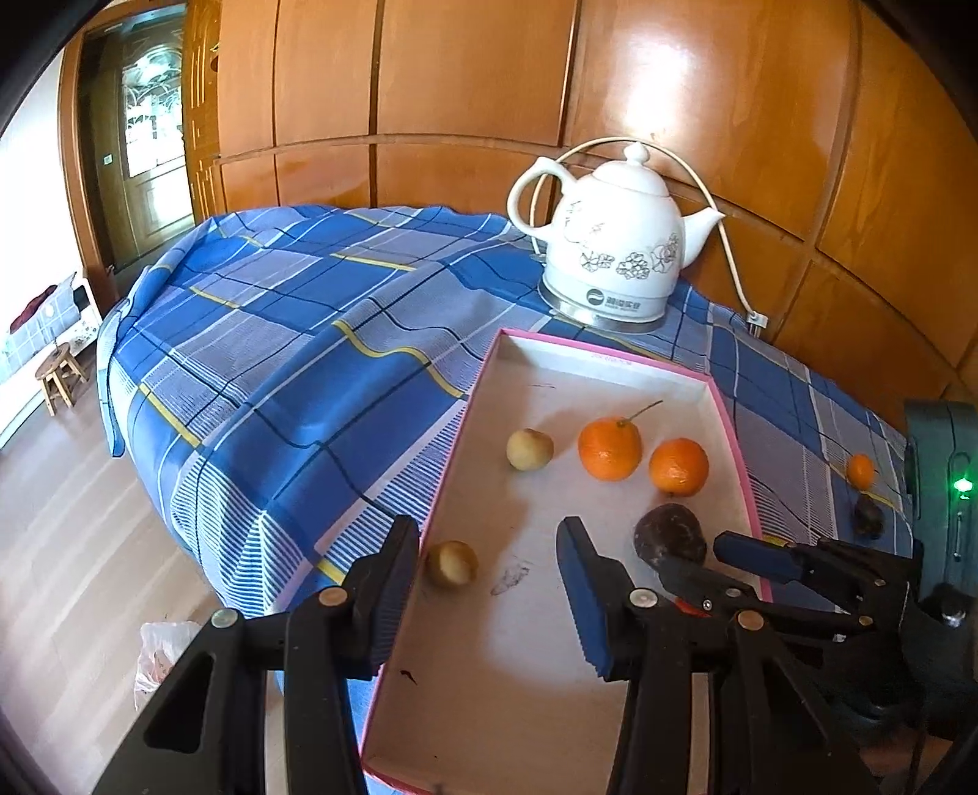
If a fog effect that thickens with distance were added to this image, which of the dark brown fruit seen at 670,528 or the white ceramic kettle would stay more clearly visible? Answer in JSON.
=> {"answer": "the dark brown fruit"}
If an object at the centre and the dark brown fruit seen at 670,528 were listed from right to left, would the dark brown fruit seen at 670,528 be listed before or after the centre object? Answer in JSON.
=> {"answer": "before"}
